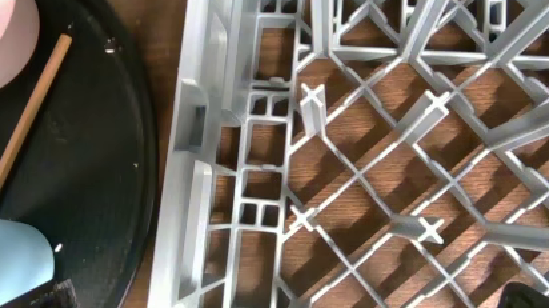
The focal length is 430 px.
What's the z-distance of the spot at (260, 88) from the camera?
A. 146 millimetres B. 274 millimetres
Answer:
B
i need the depth for the spot at (539, 300)
A. 130 millimetres B. 81 millimetres
Answer:
B
distance from camera to the spot at (392, 22)?
A. 125 millimetres B. 57 millimetres C. 274 millimetres
Answer:
C
What's the distance to the spot at (461, 258) from the camera position?
A. 992 millimetres B. 389 millimetres C. 244 millimetres D. 621 millimetres
Answer:
C
Along the viewing direction, how far away is the spot at (245, 40)?
A. 255 millimetres B. 383 millimetres
Answer:
A
Work out how far the spot at (461, 258) is from the spot at (260, 88).
A. 108 millimetres B. 223 millimetres C. 155 millimetres
Answer:
C
Let me know the depth of the spot at (403, 252).
A. 385 millimetres B. 264 millimetres
Answer:
B
Depth to the spot at (313, 196), please.
A. 276 millimetres B. 183 millimetres
Answer:
A
